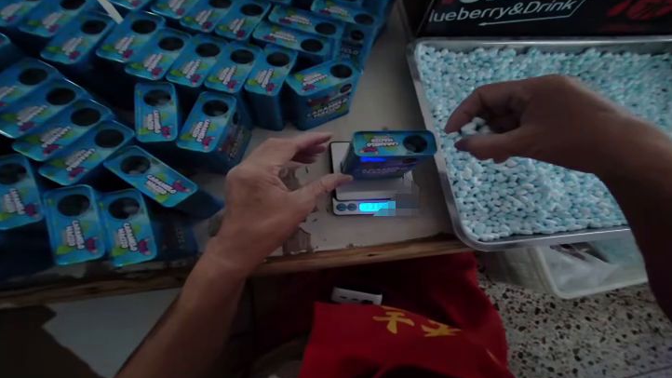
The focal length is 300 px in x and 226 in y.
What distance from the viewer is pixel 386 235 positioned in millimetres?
359

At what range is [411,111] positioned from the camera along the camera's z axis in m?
0.429

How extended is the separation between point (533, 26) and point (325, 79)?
348mm

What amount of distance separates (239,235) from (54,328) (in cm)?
66.2

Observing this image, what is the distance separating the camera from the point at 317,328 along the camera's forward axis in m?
0.260

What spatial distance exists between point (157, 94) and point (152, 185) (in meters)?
0.133

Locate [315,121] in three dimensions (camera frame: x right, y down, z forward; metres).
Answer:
(-0.025, -0.113, 0.379)

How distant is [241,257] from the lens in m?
0.229

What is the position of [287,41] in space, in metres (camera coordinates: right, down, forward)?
(-0.051, -0.209, 0.324)

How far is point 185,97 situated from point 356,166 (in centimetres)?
19.6

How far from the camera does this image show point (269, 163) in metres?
0.233

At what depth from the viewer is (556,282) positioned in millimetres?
820

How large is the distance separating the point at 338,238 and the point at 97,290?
253mm

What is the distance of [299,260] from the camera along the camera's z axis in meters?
0.331

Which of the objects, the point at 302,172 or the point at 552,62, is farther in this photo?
the point at 552,62

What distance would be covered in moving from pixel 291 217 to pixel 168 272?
0.189 m

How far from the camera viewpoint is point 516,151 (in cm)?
20.1

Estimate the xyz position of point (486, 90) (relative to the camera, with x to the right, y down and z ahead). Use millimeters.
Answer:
(111, -95, 215)

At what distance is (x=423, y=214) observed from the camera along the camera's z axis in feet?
1.215
